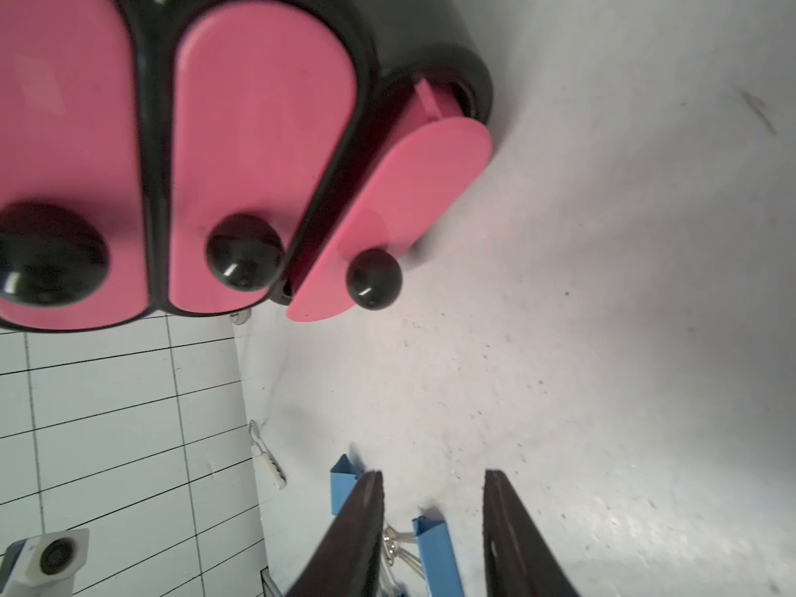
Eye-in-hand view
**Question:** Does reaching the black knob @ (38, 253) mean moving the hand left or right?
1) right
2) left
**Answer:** 2)

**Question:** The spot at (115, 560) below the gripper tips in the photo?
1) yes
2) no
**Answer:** 1)

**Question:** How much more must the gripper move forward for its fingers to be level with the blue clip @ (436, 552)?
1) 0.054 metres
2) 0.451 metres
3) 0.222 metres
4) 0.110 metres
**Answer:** 1)

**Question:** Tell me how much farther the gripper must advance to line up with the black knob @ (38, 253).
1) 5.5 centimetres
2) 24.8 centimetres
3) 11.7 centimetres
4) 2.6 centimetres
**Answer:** 4)

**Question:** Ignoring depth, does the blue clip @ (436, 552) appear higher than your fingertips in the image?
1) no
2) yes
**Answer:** 1)

